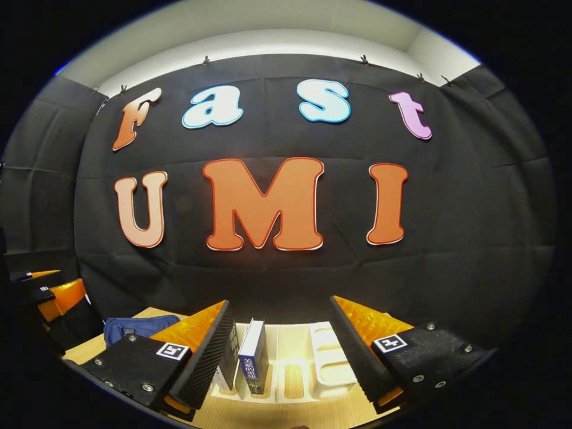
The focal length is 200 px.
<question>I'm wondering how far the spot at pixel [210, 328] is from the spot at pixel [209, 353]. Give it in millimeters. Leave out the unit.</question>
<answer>24</answer>
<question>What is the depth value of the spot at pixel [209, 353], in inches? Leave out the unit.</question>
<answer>2.7</answer>
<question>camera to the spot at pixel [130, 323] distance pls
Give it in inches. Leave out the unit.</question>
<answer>14.3</answer>
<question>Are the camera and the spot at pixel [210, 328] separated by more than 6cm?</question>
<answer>Yes</answer>
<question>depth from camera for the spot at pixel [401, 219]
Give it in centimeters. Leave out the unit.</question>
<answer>58.1</answer>
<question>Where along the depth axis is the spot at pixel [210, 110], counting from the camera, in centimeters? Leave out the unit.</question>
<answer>52.8</answer>
